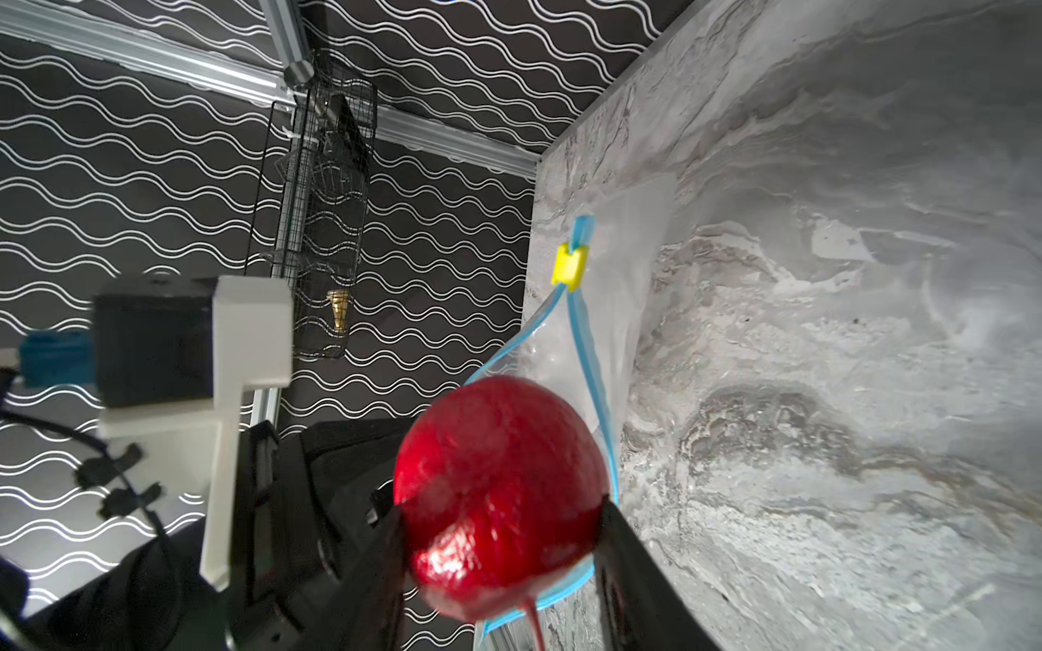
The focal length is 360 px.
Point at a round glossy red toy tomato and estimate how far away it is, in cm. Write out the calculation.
Position in the image: (495, 445)
Edges: (406, 525), (603, 461)
Span in the image = sqrt((603 - 406)^2 + (525 - 461)^2) = 207 px
Real span: about 4.8 cm
Depth = focal length * real span / span in the image = 360 * 4.8 / 207 = 8.3 cm
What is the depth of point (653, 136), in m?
0.367
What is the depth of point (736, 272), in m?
0.263
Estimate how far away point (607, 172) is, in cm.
43.9
